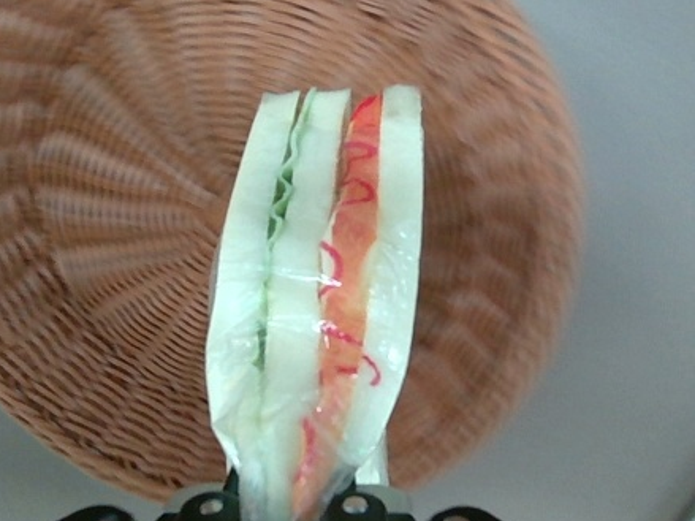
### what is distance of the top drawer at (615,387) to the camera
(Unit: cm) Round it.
There isn't a top drawer in this view.

### Is the distance from the camera to the sandwich at (320,301) greater than the distance to pixel (13,13)? Yes or no?
no

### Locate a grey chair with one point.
This photo doesn't show any grey chair.

### Point to the basket, then give the depth in cm.
(76,236), 31 cm

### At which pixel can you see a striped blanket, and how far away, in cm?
I don't see any striped blanket in this image.

